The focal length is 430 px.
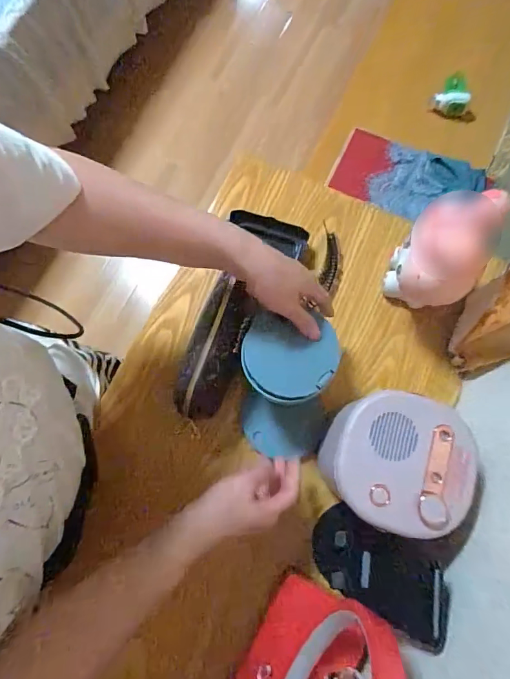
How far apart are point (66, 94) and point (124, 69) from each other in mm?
225

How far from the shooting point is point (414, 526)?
364 millimetres

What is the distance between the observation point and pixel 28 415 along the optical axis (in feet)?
0.929

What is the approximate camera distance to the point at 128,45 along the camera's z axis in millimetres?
1462

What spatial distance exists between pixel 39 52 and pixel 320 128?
100.5 centimetres

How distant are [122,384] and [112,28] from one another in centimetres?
144.4

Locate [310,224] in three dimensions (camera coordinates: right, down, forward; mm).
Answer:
(78, -162, 588)

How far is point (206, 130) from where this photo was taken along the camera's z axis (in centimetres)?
159.3

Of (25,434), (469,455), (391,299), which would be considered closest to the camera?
(25,434)

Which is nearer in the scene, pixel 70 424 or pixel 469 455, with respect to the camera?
pixel 469 455

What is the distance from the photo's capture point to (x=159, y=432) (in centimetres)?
52.9

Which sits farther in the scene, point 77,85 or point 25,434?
point 77,85

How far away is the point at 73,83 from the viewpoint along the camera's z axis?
4.844 ft

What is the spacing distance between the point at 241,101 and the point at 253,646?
1.695 meters

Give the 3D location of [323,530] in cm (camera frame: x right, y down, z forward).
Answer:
(7.8, 21.6, 49.4)

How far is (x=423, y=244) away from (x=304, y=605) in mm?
406

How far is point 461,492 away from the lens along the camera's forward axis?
0.365m

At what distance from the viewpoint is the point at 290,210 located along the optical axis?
593mm

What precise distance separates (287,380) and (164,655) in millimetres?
322

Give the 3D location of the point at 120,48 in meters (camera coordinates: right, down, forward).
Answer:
(-0.475, -1.030, 1.457)

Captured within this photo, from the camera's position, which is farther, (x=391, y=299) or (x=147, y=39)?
(x=147, y=39)

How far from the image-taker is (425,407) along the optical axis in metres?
0.383

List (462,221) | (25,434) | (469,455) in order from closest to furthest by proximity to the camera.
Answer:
(25,434)
(469,455)
(462,221)
